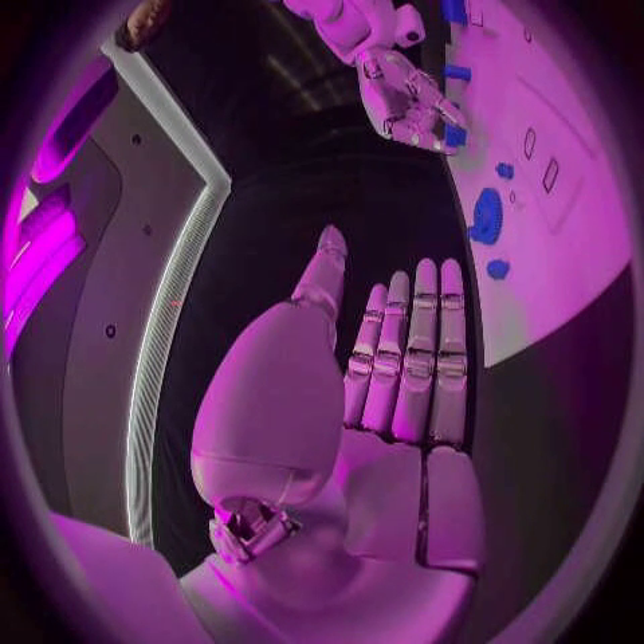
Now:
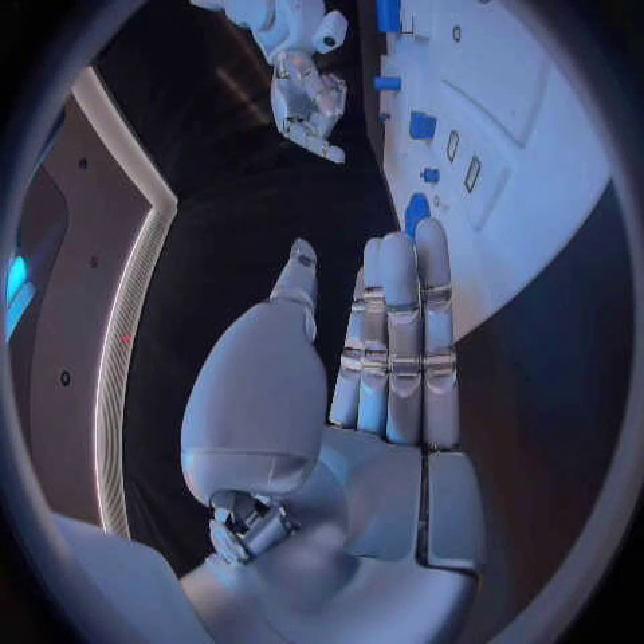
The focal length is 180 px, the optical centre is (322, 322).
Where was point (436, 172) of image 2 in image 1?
[511, 168]
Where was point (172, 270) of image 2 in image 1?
[225, 245]
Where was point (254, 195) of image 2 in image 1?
[309, 179]
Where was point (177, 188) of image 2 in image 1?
[232, 169]
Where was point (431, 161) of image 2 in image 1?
[506, 156]
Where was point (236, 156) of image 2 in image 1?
[291, 140]
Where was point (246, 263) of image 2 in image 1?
[299, 245]
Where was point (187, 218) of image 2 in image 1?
[241, 197]
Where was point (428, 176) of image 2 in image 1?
[502, 171]
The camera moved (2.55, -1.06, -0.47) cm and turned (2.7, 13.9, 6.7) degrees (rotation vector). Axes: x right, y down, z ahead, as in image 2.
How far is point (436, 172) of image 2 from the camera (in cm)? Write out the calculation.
In image 1: (511, 168)
Lens distortion: too large to triangulate
Depth by eye: about 14.6 cm
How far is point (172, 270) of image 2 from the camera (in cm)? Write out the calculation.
In image 1: (225, 245)
Lens distortion: too large to triangulate
Depth by eye: about 104.1 cm
